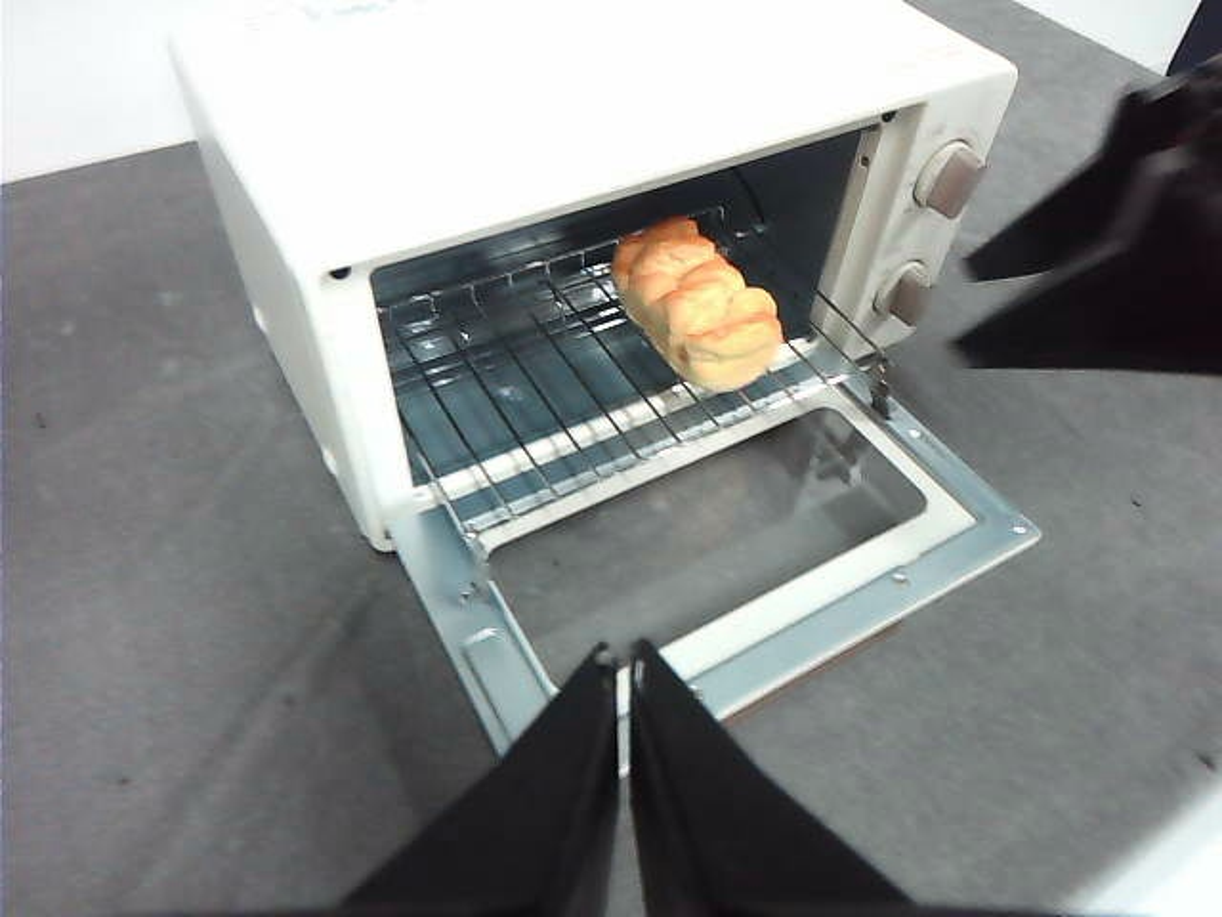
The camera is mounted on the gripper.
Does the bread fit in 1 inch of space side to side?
No
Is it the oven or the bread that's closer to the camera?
The oven
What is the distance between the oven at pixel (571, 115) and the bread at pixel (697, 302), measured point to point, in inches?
4.2 inches
